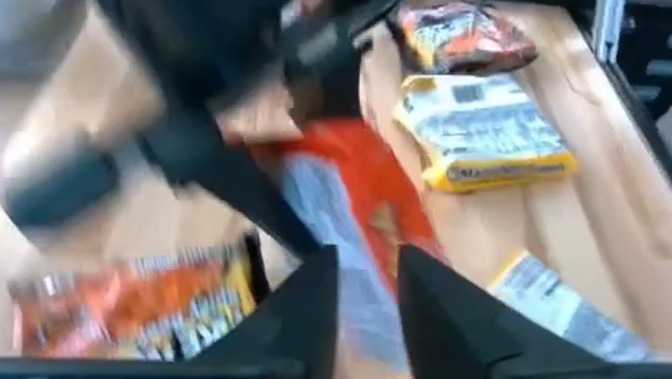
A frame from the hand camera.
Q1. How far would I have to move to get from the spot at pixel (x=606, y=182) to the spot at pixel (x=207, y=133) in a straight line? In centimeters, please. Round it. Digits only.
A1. 36

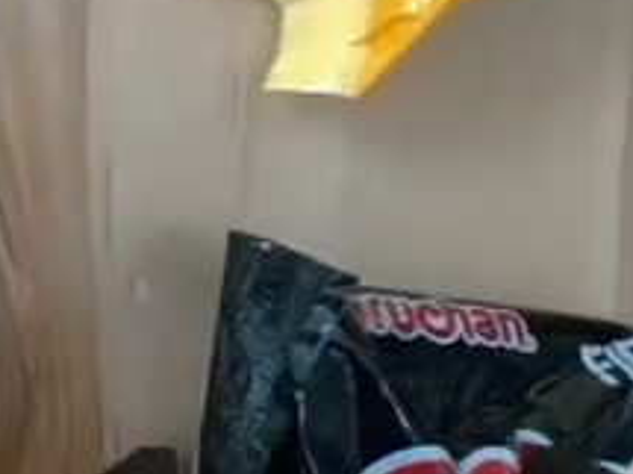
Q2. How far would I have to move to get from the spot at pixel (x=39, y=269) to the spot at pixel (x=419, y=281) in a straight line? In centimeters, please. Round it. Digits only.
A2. 5

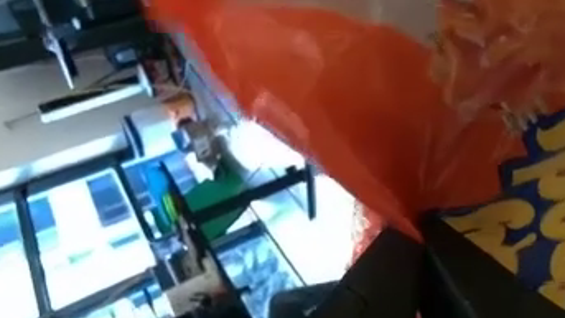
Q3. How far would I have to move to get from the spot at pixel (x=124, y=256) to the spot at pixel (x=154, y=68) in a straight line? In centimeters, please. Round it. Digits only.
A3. 177

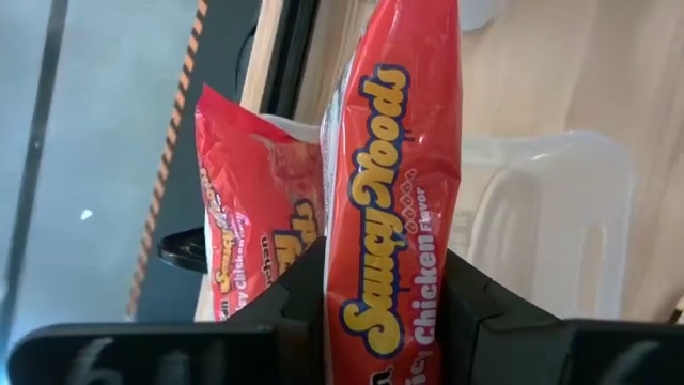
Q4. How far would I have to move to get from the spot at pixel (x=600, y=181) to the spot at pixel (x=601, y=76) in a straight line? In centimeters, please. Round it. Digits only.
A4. 7

